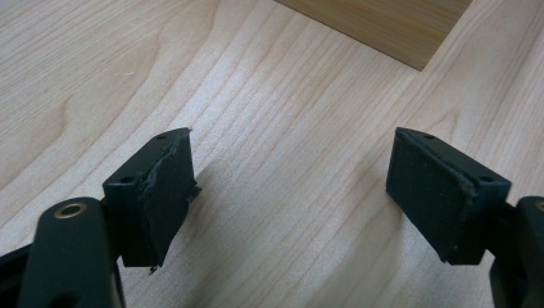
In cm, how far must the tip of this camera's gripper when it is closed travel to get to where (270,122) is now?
1.8

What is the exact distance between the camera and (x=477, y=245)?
60 millimetres

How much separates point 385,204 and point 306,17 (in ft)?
0.33

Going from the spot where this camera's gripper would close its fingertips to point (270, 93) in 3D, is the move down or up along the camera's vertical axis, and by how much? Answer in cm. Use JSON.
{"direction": "up", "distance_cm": 2.8}

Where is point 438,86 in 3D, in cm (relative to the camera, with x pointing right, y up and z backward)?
(7.4, 3.0, -12.2)

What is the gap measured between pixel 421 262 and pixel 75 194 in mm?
123

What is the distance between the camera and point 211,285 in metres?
0.09

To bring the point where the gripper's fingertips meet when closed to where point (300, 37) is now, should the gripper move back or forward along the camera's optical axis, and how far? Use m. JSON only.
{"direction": "forward", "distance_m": 0.023}

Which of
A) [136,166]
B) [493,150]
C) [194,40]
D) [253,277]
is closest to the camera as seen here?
[136,166]

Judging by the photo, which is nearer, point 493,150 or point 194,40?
point 493,150

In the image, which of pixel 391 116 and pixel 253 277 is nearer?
pixel 253 277

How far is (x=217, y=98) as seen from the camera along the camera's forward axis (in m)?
0.12

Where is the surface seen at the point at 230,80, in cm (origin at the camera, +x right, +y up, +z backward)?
(-1.8, 3.3, -12.3)

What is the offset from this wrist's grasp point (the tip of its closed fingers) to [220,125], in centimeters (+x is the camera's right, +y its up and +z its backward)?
(-3.1, 1.4, -0.2)

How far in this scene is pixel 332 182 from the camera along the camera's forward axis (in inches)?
4.05

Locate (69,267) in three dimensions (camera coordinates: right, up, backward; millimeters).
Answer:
(-32, -18, -44)

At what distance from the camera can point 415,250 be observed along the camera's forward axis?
93 mm

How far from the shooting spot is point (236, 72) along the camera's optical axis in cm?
12.5

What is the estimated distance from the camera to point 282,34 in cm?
13.6

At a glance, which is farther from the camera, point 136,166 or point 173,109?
point 173,109

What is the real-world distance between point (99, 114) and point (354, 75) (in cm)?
11.1

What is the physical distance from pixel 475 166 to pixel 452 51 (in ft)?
0.32

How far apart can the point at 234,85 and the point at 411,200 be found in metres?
0.08

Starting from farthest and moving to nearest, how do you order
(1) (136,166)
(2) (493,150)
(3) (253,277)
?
(2) (493,150)
(3) (253,277)
(1) (136,166)

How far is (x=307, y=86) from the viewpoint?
0.12 m

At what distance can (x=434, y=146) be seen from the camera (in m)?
0.07

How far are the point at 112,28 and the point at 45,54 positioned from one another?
0.105 ft
